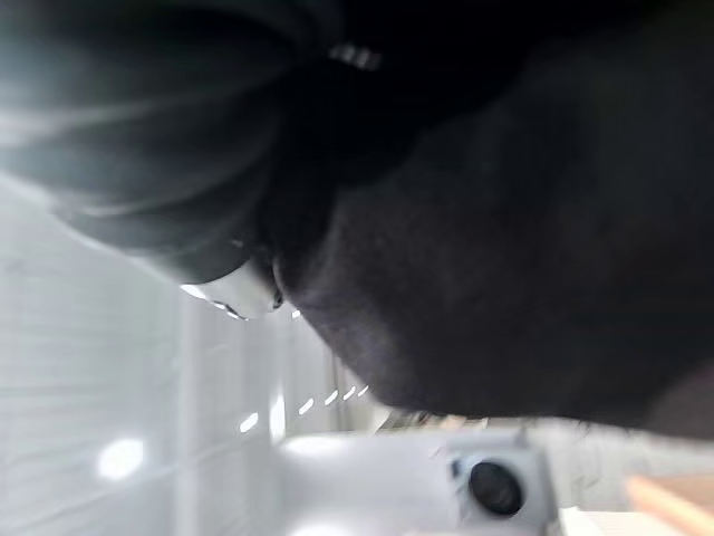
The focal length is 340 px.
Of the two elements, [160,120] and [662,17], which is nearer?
[160,120]

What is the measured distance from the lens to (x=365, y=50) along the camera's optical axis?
0.287 feet

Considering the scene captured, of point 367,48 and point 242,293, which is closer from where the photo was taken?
point 367,48

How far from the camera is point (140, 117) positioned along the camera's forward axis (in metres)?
0.06

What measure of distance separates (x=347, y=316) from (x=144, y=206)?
6.0 cm

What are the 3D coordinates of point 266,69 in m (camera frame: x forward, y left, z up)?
(0.066, 0.016, 0.041)

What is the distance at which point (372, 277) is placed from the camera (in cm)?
9.4

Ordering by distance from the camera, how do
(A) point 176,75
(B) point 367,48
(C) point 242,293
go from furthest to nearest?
1. (C) point 242,293
2. (B) point 367,48
3. (A) point 176,75

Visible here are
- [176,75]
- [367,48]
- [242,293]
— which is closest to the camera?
[176,75]

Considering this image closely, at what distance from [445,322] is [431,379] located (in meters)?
0.02

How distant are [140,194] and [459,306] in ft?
0.28

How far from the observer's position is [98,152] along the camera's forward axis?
6.7 cm

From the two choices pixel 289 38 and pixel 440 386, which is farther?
pixel 440 386

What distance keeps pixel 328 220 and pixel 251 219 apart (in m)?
0.02

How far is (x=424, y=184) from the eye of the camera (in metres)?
0.10

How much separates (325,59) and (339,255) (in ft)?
0.17

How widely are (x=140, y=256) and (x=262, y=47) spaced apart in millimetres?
65

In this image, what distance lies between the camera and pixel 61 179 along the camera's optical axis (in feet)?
0.23

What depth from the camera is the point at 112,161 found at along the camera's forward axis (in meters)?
0.07

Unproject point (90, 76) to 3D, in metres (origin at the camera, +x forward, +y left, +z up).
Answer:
(0.055, 0.043, 0.034)

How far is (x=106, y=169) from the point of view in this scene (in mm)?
70

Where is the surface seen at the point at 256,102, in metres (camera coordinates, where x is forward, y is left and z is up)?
(0.072, 0.020, 0.038)

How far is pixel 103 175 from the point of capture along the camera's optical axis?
7.1 centimetres
